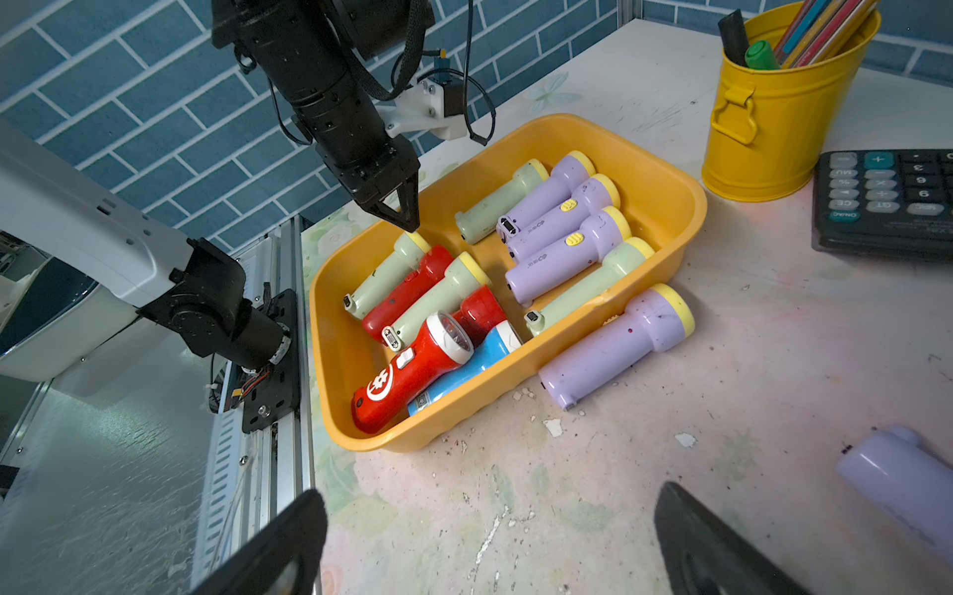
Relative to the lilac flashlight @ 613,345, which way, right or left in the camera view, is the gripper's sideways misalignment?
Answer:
left
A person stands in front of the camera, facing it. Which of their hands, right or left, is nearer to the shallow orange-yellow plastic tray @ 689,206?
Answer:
left
